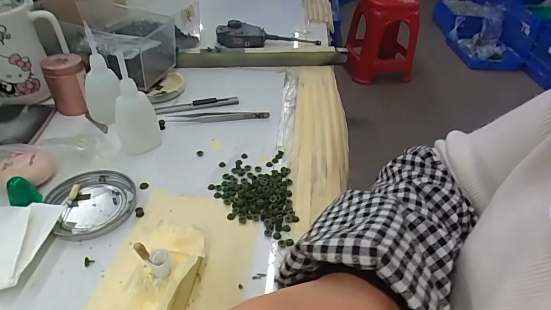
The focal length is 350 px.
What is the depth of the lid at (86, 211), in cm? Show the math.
Edge pixels: (43, 201), (136, 201)
Physical size ≈ 8.6 cm
Apparent size = 136 - 43 = 93 px
Distance from the camera = focal length · physical size / apparent size = 350 · 8.6 / 93 = 32.4 cm
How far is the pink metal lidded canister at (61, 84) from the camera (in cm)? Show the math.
Edge pixels: (59, 53), (76, 116)
Physical size ≈ 8.0 cm
Apparent size = √((76 - 59)² + (116 - 53)²) = 65 px
Distance from the camera = focal length · physical size / apparent size = 350 · 8.0 / 65 = 43.1 cm
